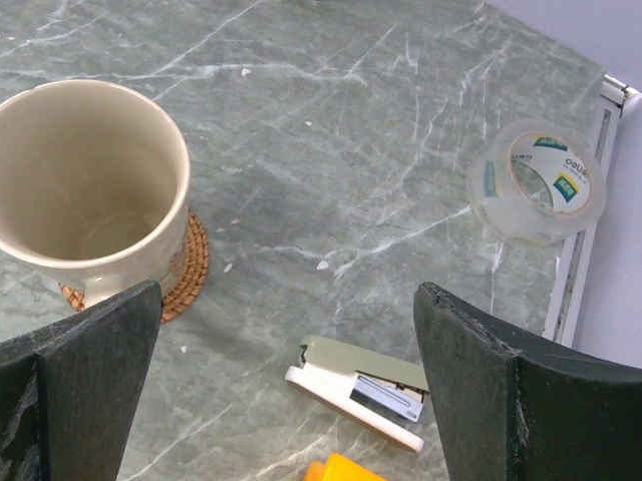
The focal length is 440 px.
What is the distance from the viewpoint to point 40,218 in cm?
22.9

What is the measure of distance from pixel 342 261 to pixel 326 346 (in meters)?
0.079

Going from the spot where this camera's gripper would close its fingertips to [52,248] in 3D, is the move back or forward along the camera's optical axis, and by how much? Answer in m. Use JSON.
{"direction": "forward", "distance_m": 0.098}

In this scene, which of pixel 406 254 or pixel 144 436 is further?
pixel 406 254

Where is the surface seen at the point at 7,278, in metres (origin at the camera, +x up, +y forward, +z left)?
(-0.026, 0.293, 0.219)

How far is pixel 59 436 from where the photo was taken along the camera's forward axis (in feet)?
0.286

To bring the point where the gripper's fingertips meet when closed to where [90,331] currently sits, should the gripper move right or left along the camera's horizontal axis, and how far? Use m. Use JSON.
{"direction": "left", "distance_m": 0.042}

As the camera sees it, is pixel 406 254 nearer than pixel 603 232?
Yes

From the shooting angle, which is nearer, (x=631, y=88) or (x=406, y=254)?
(x=406, y=254)

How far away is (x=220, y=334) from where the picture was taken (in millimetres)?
315

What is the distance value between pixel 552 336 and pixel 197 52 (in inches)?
16.00

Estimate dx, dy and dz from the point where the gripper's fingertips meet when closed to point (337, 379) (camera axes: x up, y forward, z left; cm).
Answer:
(-7.7, 15.0, -2.3)

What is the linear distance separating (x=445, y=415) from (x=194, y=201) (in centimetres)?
27.5

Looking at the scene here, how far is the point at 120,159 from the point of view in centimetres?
24.9

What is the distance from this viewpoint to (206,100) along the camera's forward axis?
0.378m

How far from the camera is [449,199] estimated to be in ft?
1.321

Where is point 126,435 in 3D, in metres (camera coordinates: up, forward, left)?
(-0.055, 0.121, 0.055)

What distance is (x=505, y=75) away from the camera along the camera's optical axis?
475 millimetres

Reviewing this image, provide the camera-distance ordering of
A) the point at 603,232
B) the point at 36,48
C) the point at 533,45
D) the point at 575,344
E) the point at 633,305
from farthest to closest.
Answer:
1. the point at 533,45
2. the point at 603,232
3. the point at 575,344
4. the point at 633,305
5. the point at 36,48

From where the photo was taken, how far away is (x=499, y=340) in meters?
0.092

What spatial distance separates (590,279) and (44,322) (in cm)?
48.3

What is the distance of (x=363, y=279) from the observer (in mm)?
357

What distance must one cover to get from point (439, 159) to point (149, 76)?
0.274 m

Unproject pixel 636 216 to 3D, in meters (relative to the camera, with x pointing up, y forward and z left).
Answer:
(0.023, 0.434, -0.308)

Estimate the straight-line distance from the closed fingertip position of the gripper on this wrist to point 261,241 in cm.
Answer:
20.1

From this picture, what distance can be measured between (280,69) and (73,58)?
180mm

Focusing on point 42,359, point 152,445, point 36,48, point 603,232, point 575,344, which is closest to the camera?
point 42,359
